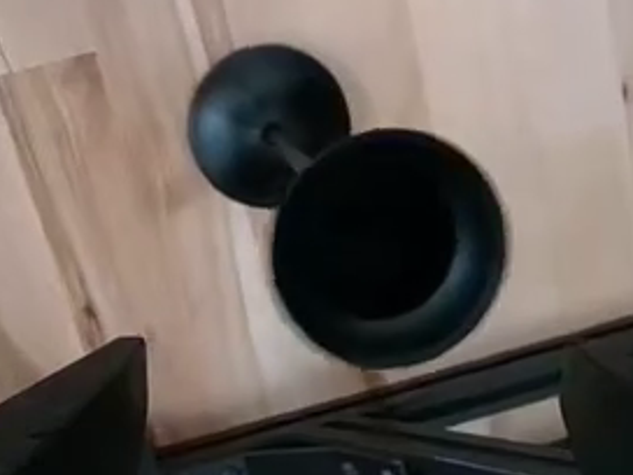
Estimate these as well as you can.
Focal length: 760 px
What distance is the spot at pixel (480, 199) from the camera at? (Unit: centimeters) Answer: 9.9
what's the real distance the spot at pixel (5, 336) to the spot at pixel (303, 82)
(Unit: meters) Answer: 0.172
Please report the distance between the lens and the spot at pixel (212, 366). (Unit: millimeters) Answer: 346
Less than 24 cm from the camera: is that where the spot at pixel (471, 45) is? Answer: no
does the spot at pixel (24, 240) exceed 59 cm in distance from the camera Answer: no
